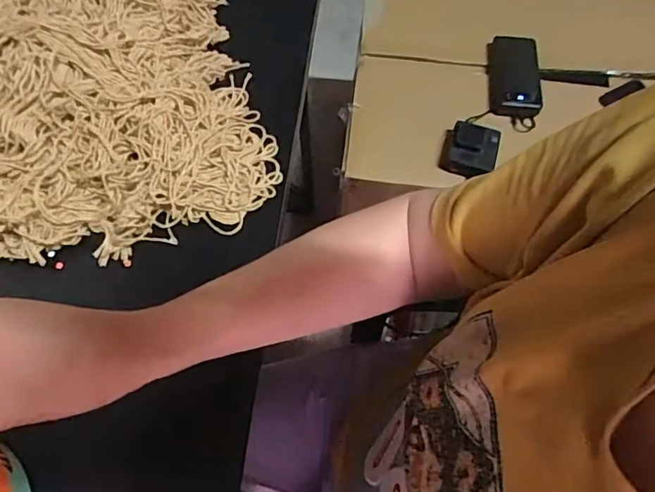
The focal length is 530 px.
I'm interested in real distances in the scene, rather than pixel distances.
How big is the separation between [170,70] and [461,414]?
1.243 ft

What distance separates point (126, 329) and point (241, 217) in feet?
0.574

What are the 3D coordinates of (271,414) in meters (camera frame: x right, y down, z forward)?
(-0.063, 0.188, 0.590)

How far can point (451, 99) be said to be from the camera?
0.899 metres

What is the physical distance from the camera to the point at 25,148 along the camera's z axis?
1.371 ft

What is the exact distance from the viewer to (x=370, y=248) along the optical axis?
35.6 cm

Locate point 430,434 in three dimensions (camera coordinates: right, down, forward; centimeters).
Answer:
(5.7, 10.5, 29.3)

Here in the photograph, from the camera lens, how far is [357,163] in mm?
833

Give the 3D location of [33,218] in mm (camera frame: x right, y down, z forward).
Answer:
(-230, -22, 411)

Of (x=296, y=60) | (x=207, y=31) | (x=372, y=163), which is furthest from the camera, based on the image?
(x=372, y=163)

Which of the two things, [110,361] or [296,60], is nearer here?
[110,361]

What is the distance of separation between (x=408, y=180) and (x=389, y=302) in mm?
478

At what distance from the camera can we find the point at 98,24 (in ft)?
1.504

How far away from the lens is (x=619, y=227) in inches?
9.35

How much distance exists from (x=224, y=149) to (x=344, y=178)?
41.1cm

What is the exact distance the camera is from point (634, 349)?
20.7 centimetres

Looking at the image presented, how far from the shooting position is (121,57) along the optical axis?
1.481ft

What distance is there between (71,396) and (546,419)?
0.697 ft

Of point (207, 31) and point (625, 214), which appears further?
point (207, 31)

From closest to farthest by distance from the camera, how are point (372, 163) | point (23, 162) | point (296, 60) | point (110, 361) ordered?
point (110, 361), point (23, 162), point (296, 60), point (372, 163)

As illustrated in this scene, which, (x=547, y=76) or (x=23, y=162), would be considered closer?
(x=23, y=162)

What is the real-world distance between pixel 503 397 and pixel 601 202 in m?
0.102

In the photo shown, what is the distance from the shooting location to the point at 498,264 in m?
0.320
